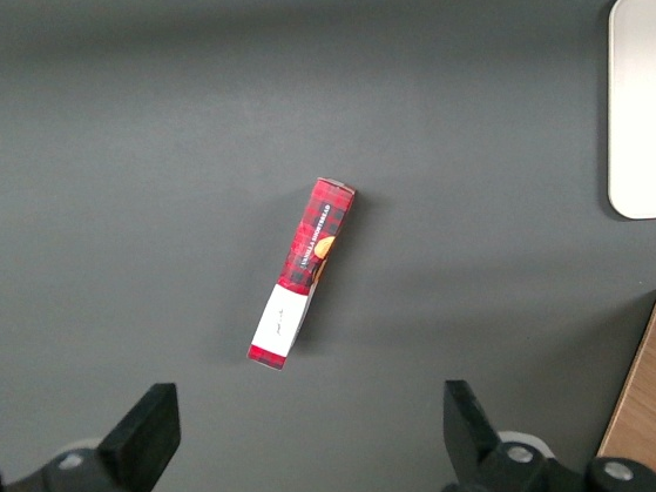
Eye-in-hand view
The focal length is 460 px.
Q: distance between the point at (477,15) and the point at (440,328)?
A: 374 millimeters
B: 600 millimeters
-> A
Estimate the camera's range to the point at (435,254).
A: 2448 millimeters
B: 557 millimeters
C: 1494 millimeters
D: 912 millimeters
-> B
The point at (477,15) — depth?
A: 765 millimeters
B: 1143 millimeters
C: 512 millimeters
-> C
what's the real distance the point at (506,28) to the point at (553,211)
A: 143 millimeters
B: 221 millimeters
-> B
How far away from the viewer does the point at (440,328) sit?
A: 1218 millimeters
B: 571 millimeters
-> B
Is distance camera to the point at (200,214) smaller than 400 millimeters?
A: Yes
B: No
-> B
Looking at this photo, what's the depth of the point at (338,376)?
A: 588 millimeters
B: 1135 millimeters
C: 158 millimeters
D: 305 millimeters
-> A
